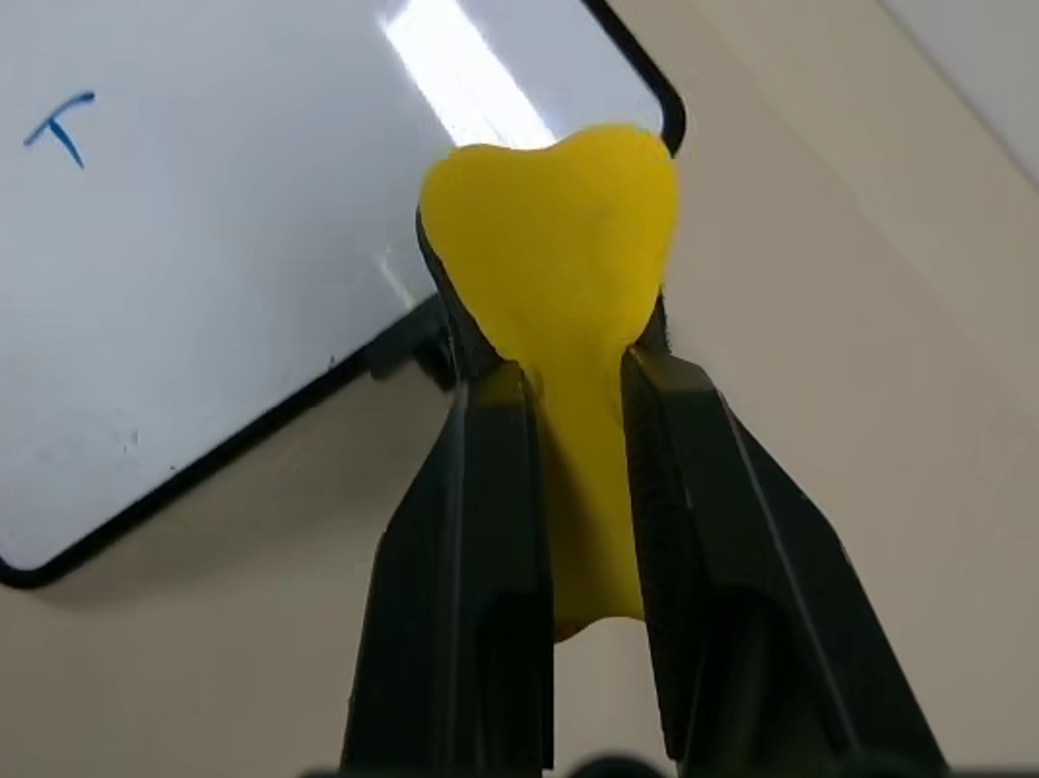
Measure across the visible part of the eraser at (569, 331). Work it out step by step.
Physical span: about 6.1 cm
Opposite edges: (541, 148), (614, 614)
Span in pixels = sqrt((614 - 541)^2 + (614 - 148)^2) = 472 px
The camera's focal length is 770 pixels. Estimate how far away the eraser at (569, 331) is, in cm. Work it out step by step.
Distance from the camera = focal length * physical span / span in pixels = 770 * 6.1 / 472 = 10.0 cm
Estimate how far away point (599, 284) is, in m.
0.101
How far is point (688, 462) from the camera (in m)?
0.070
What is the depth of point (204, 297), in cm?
19.5
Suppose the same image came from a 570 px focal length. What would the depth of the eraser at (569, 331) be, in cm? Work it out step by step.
Distance from the camera = focal length * physical span / span in pixels = 570 * 6.1 / 472 = 7.4 cm
